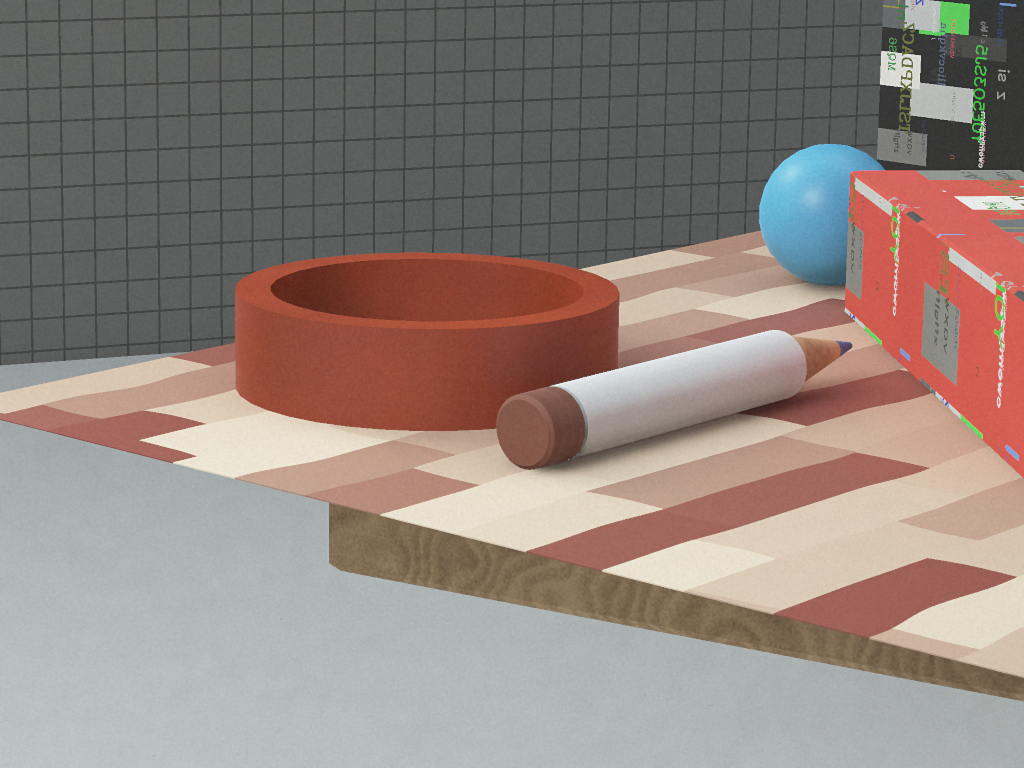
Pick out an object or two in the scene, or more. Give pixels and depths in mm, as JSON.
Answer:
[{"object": "marker", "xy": [658, 396], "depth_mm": 744}]

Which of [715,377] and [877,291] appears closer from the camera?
[715,377]

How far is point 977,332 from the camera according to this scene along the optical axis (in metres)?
0.756

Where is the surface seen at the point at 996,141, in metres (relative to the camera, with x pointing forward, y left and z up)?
(1.023, -0.151, 0.075)

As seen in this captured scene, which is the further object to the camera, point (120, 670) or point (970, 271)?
point (120, 670)

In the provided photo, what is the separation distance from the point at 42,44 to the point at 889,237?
9.074 ft

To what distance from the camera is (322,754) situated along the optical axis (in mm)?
2372

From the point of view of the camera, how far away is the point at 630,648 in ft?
8.622

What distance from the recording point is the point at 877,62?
391.7 centimetres

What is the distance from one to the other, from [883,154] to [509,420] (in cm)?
35.9

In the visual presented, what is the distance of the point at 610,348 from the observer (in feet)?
2.576

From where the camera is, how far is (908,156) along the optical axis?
1.046 m

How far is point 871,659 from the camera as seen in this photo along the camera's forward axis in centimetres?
68.1

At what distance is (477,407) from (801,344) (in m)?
0.086

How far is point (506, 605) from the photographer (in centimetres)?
273.7

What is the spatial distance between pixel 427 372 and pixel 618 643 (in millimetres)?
1902

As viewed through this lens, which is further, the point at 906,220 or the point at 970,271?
the point at 906,220

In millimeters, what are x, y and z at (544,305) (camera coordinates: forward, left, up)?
(822, -8, 20)
